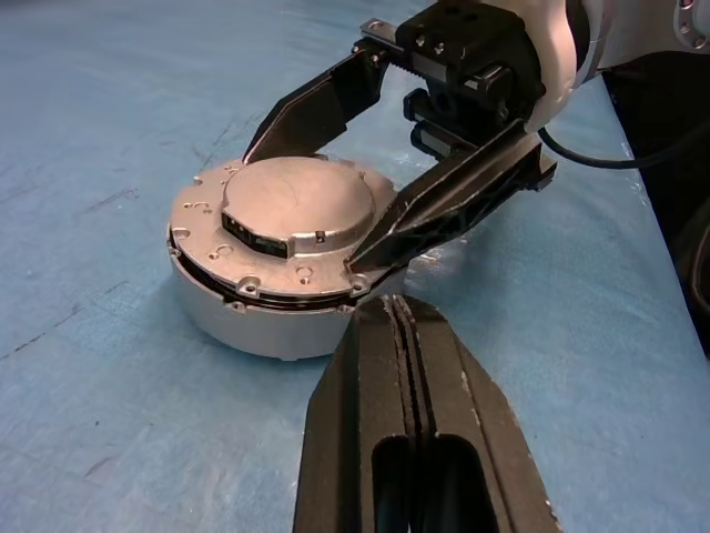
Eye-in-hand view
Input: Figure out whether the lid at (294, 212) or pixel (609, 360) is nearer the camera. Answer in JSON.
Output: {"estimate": "lid at (294, 212)"}
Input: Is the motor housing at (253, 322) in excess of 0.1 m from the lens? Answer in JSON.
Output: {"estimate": true}
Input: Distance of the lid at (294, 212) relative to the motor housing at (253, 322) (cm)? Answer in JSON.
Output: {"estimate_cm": 4.1}
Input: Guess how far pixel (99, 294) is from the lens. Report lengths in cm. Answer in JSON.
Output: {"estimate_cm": 17.8}
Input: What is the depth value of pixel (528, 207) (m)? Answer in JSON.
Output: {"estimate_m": 0.268}
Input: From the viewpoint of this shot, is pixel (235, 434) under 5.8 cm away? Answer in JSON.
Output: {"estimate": false}
